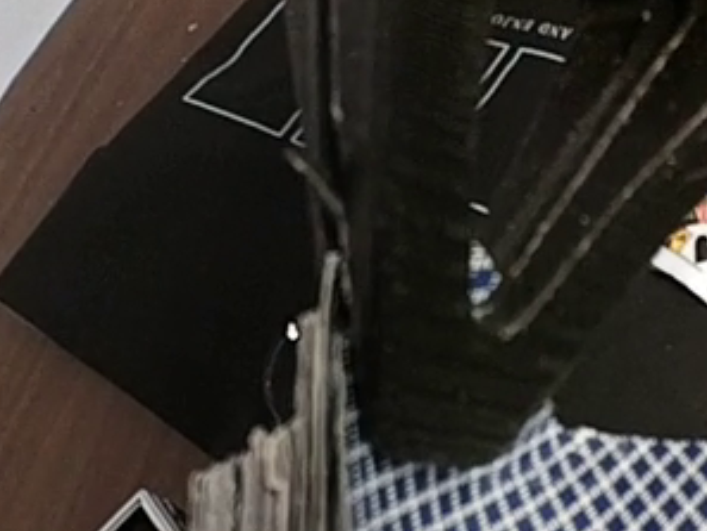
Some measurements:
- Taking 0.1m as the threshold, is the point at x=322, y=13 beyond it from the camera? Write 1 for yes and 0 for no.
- 0
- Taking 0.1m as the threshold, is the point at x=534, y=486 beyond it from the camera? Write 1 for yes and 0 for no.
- 0
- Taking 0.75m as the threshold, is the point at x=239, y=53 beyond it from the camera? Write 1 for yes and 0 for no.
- 0
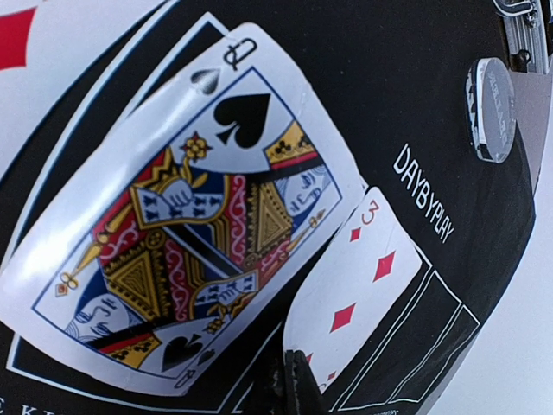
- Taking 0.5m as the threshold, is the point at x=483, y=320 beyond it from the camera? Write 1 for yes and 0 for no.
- 0
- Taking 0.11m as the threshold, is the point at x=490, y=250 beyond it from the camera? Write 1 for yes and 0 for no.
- 1
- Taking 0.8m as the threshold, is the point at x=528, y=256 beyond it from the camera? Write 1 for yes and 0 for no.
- 0
